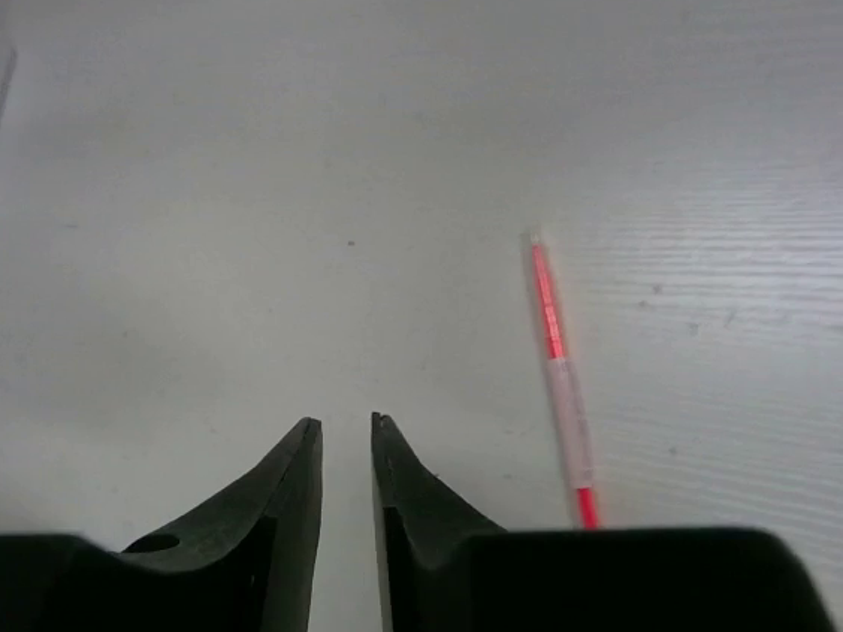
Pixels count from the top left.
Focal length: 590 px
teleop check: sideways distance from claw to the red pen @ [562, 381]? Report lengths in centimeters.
right by 8.0 cm
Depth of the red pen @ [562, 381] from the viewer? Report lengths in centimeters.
22.5 cm
